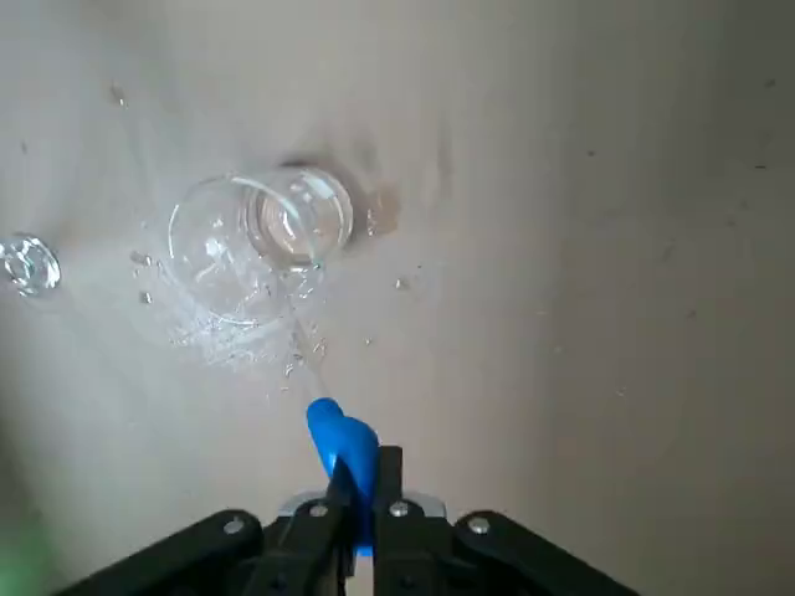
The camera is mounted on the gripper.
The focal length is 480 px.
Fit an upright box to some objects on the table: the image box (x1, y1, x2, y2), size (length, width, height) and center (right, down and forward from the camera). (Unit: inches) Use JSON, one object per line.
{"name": "clear glass jar", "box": [168, 166, 353, 324], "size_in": [6.8, 3.6, 4.5], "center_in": [-4.6, -1.0, 14.1]}

